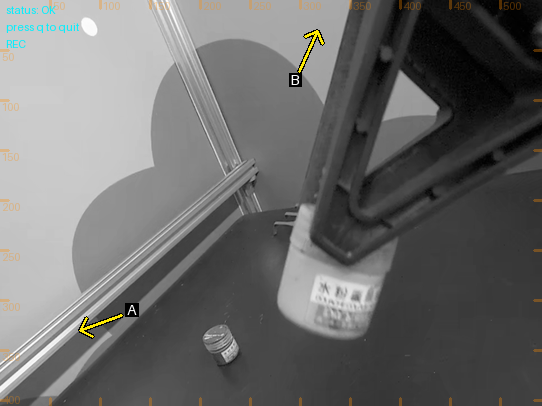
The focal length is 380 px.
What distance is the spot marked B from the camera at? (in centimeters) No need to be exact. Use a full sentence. The range from the camera to the spot marked B is 63 centimetres.
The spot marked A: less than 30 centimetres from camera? no
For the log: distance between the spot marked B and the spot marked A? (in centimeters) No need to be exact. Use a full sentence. The real-world distance between the spot marked B and the spot marked A is approximately 55 centimetres.
